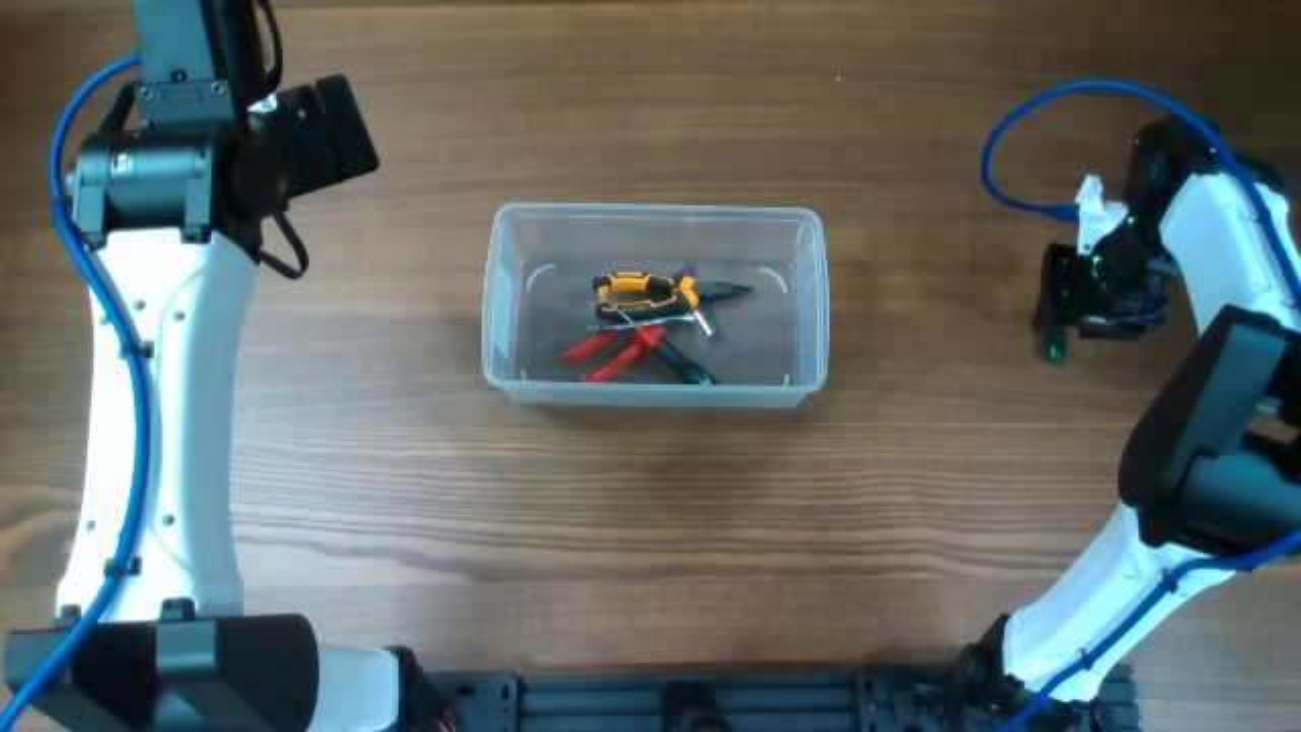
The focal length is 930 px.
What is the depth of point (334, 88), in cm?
63.6
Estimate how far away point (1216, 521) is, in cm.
51.0
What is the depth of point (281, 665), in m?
0.44
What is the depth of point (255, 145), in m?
0.47
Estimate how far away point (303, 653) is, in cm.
47.1
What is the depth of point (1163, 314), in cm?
80.9
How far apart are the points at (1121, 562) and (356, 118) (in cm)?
57.3
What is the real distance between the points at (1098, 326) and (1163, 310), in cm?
5.5
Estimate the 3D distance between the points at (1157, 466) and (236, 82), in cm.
54.9
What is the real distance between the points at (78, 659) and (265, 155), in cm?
25.8
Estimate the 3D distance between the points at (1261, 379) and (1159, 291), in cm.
36.3
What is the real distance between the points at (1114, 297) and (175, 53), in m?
0.71
